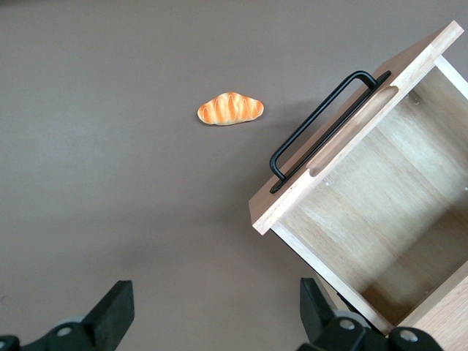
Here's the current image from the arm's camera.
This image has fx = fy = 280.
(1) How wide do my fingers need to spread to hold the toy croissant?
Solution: 6.4 cm.
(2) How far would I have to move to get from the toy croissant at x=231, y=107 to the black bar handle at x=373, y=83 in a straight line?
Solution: 30.3 cm.
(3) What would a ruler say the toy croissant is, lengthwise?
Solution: 13.4 cm.
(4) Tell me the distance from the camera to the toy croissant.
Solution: 58.4 cm.
